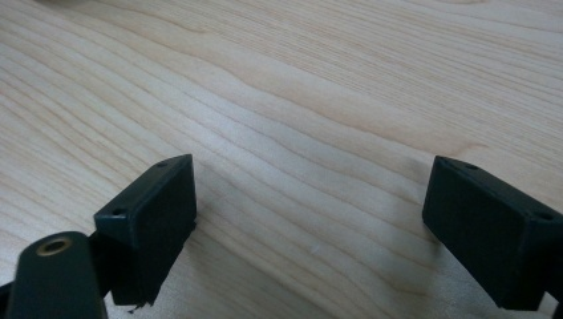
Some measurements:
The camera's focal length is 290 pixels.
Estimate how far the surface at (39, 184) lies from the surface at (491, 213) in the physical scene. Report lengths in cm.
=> 14.5
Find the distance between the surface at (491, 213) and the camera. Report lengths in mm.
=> 65
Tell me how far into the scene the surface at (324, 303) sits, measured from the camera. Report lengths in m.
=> 0.089
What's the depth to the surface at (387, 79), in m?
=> 0.131
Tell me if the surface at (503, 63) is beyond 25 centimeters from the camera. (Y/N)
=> N
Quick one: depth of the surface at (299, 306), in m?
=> 0.089
